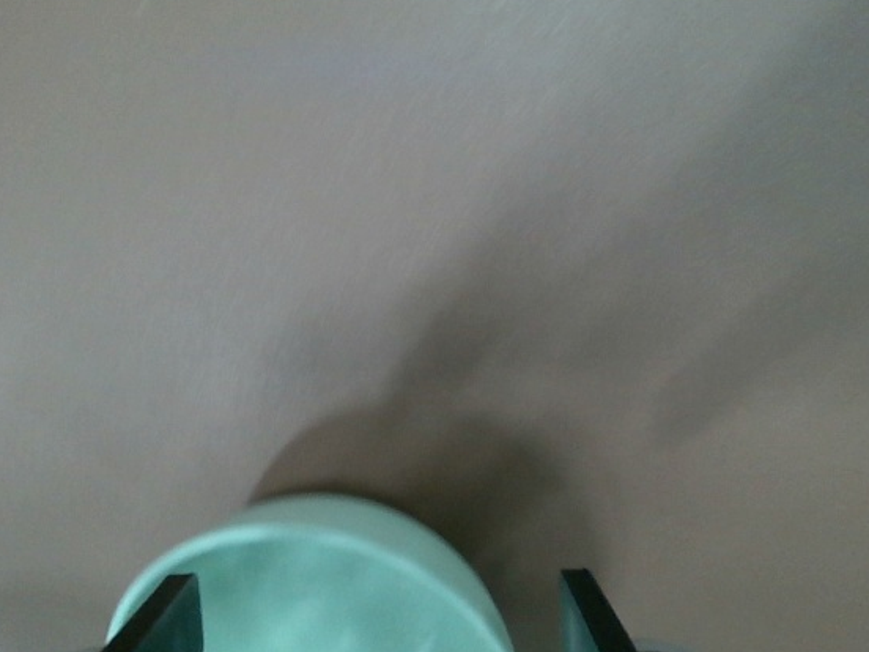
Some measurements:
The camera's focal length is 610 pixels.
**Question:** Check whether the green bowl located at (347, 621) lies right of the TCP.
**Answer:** No.

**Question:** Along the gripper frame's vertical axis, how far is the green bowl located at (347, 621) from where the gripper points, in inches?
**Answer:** 1.8 down

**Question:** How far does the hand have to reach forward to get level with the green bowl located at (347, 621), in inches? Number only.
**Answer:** 2.2

